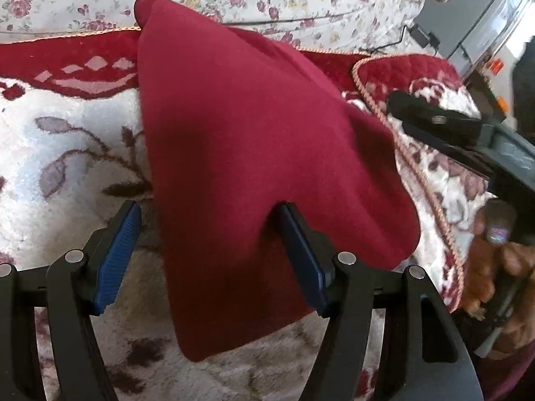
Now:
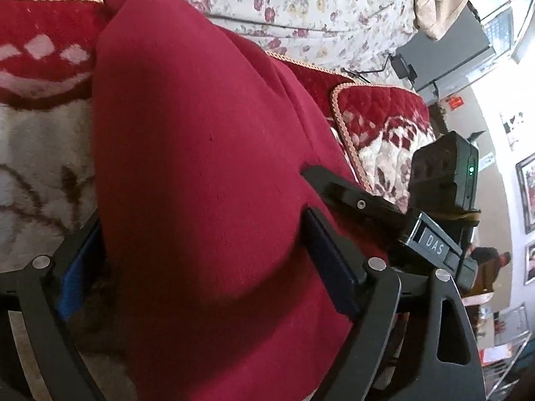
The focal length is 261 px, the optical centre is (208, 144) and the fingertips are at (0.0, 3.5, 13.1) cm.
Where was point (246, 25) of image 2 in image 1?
[257, 27]
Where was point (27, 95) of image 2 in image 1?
[92, 91]
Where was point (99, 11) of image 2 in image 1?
[135, 35]
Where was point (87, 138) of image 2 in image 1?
[138, 109]
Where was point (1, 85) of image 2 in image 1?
[72, 87]
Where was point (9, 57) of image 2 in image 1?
[75, 71]
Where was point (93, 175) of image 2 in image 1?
[143, 130]
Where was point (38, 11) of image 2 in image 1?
[88, 42]
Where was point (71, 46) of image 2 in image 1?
[119, 59]
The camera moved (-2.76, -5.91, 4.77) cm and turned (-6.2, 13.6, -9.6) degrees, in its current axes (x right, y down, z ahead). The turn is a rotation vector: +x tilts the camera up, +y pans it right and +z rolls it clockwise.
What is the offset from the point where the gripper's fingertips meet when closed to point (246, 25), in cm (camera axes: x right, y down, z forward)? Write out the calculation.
Match in image 1: (257, 27)
Lens distortion: too large to triangulate
Depth ≈ 31.1 cm
Right of the camera ≈ 4.9 cm
Down from the camera ≈ -15.5 cm
From the fingertips = (right, down, depth) - fingertips = (4.9, -15.5, 31.1) - (0.0, 3.5, 13.1) = (4.9, -19.0, 18.0) cm
Would closing now pinch that exact spot? no
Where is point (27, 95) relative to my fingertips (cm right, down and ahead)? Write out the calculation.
Match in image 1: (92, 91)
Lens distortion: large, but it has little effect on this depth
Without the rotation = (92, 91) rotated by (6.2, -13.6, 9.6) degrees = (17, 22)
Disparity in y = 22 - 95 = -73 px
Pixels from centre = 22 - 144 = -122 px
Depth = (focal length × move down - pixels from centre × move ahead) / disparity = (261 × (-5.91) - (-122) × 4.77) / (-73) = (-1542.51 - (-581.94)) / (-73) = -960.57 / (-73) = 13.2 cm
Right of the camera ≈ -11.4 cm
Down from the camera ≈ -3.1 cm
From the fingertips = (right, down, depth) - fingertips = (-11.4, -3.1, 13.2) - (0.0, 3.5, 13.1) = (-11.4, -6.6, 0.1) cm
Would closing now pinch that exact spot? no
